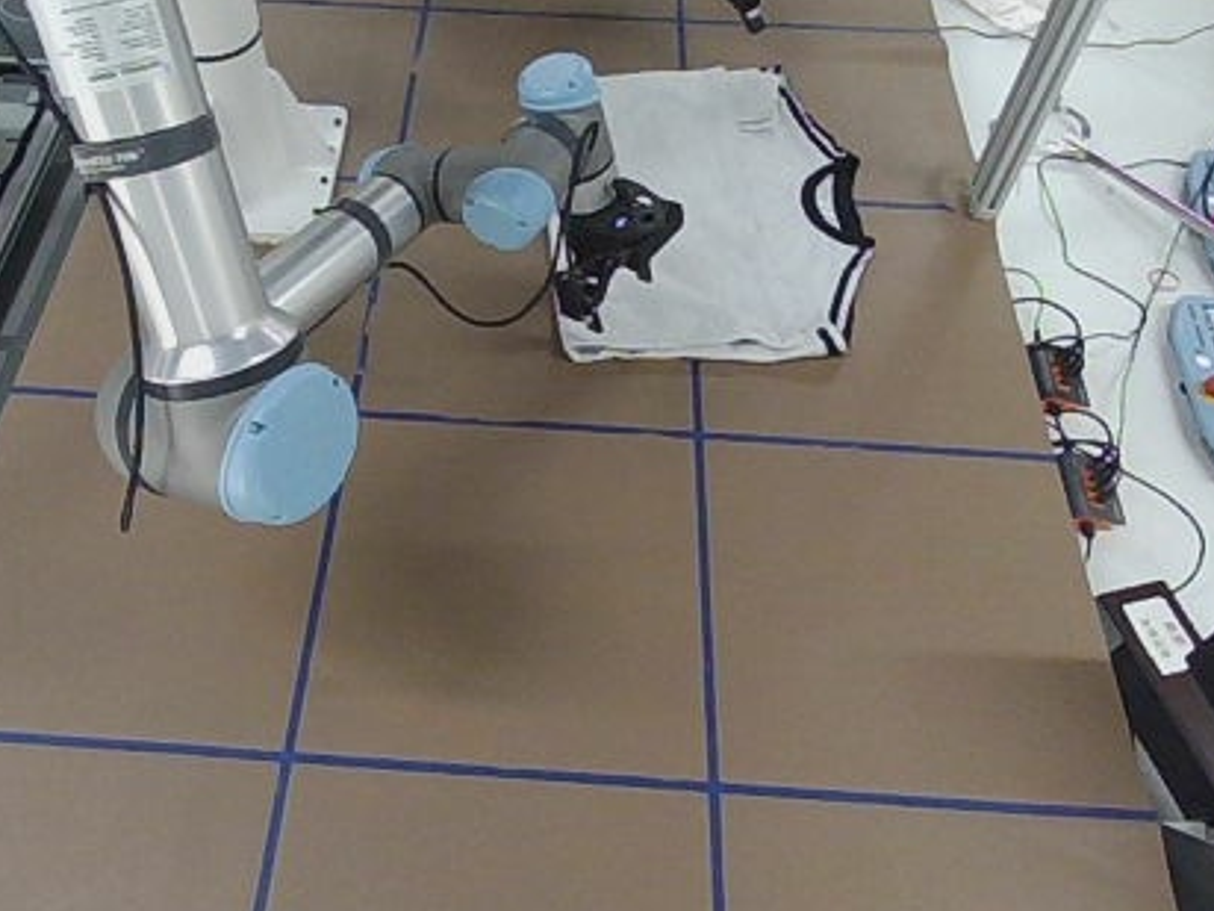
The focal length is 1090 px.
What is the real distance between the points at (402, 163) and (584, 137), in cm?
18.0
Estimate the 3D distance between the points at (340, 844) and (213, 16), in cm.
90.1
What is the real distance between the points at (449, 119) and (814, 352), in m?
0.63
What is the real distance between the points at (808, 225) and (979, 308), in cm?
23.7
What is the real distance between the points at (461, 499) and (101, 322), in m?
0.51
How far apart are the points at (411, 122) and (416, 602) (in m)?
0.76
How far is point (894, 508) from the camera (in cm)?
118.4
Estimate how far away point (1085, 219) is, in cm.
158.7
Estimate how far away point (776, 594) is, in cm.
112.0
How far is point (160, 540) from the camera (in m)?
1.16
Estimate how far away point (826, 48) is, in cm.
164.8
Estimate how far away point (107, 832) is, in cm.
98.0
